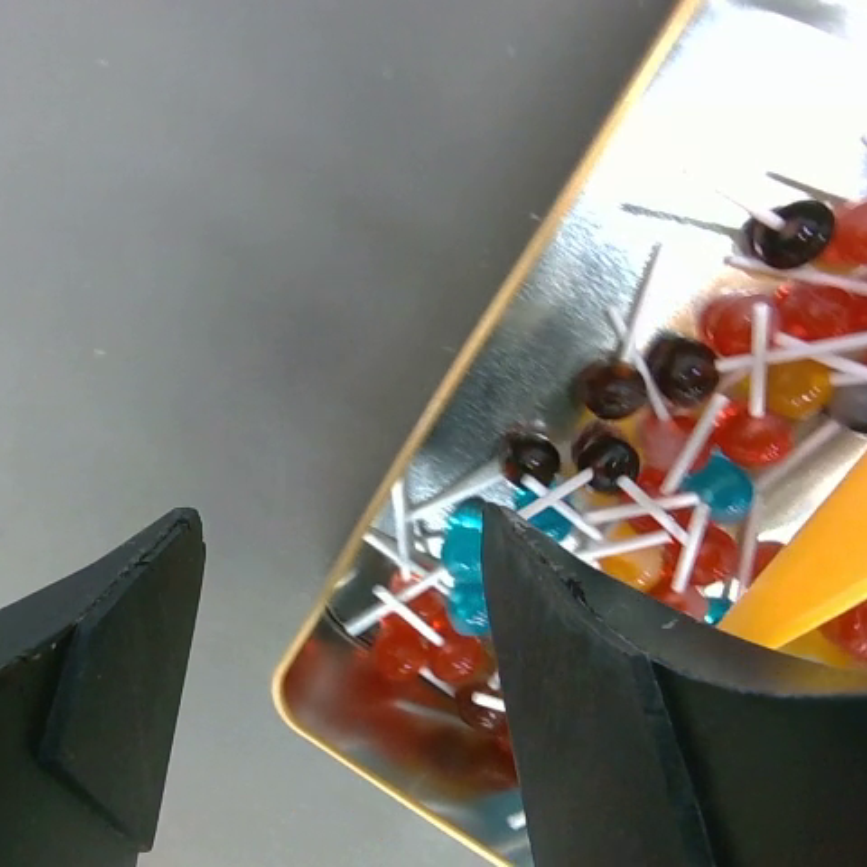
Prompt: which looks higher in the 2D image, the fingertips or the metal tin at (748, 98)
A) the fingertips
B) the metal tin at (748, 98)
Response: B) the metal tin at (748, 98)

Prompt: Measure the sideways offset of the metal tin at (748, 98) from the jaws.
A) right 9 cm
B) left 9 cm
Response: A) right 9 cm

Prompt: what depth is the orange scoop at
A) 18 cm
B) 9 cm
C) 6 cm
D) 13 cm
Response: B) 9 cm

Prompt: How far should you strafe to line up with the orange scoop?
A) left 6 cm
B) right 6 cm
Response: B) right 6 cm

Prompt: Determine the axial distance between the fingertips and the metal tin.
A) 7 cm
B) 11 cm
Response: A) 7 cm

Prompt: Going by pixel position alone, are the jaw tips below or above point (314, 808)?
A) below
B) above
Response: B) above

